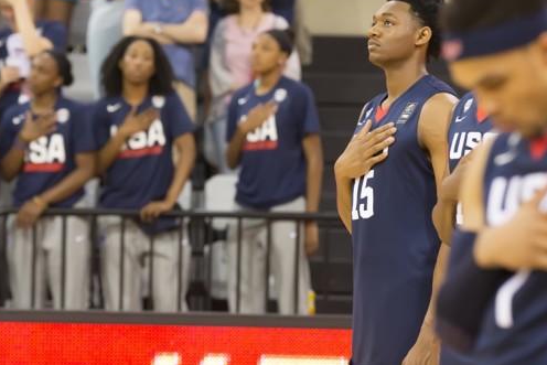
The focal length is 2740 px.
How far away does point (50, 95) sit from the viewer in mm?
18171

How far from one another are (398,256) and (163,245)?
6.85 metres

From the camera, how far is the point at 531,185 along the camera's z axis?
6.10 metres

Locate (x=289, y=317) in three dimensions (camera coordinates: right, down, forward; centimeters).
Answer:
(9, 72, 1469)

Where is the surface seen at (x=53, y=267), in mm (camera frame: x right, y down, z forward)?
(-1392, 537, 17329)

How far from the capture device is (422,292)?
10.5 meters

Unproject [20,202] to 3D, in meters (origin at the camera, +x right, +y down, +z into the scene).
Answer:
(-1.63, 0.13, 17.67)

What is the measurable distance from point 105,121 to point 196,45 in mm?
3650

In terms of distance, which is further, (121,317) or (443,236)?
(121,317)

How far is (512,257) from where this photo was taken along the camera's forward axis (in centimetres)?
590

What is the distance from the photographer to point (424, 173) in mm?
10476

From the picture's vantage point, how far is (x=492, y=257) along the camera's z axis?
6018 mm

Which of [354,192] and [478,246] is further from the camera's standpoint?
[354,192]

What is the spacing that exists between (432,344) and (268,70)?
8141 mm

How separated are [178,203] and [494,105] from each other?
40.0 feet

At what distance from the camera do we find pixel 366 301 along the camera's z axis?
1061 centimetres

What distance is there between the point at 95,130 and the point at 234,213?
4.92 ft

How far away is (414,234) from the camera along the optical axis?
10.5 metres

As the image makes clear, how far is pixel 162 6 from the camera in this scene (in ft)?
64.6

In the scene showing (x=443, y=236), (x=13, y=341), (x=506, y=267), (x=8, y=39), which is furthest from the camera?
(x=8, y=39)

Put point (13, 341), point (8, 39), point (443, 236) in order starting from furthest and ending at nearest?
point (8, 39) → point (13, 341) → point (443, 236)

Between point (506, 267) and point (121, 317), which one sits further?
point (121, 317)

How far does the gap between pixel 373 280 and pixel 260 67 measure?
7.48 metres
